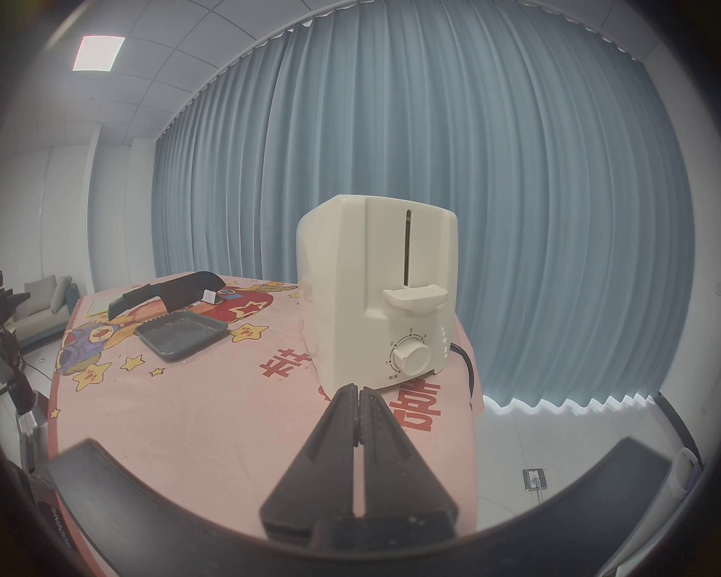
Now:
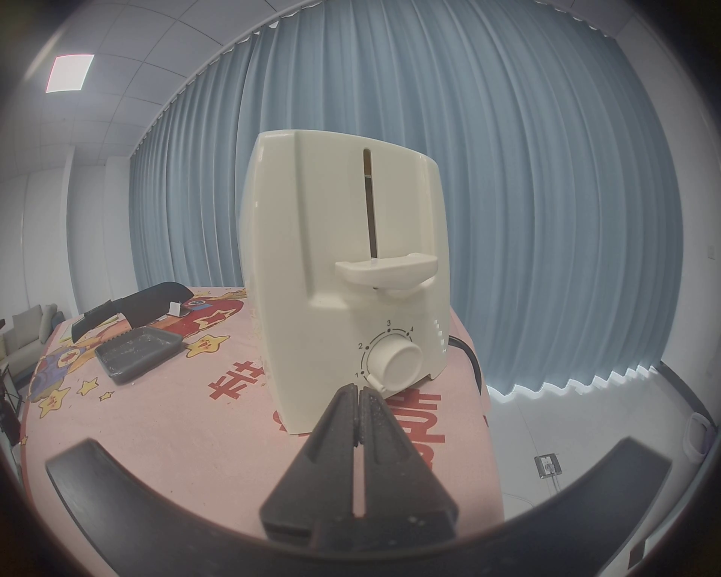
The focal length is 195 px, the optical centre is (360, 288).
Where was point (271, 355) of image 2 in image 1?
[335, 347]
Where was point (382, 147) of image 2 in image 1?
[419, 208]
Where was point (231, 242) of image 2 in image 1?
[254, 234]
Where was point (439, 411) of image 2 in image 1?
[438, 396]
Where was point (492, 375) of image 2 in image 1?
[492, 386]
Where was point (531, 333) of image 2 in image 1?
[533, 350]
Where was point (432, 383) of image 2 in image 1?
[435, 376]
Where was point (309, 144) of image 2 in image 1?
[374, 207]
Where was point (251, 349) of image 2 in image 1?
[291, 339]
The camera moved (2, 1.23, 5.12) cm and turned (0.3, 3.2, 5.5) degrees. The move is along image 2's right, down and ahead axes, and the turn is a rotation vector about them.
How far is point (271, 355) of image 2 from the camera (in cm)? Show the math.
Match in image 1: (335, 347)
Lens distortion: small
Without the rotation = (335, 347) rotated by (-0.3, -3.2, -5.5) degrees = (330, 351)
Parallax in x = 330 - 271 = 59 px
Pixels from centre = 330 - 360 = -30 px
Depth = (focal length * move right - pixels from centre * move ahead) / parallax = (195 * 2 - (-30) * 5.12) / 59 = (390 - (-153.6)) / 59 = 543.6 / 59 = 9.2 cm
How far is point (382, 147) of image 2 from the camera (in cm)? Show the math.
Match in image 1: (419, 208)
Lens distortion: too large to triangulate
Estimated depth: about 9.2 cm
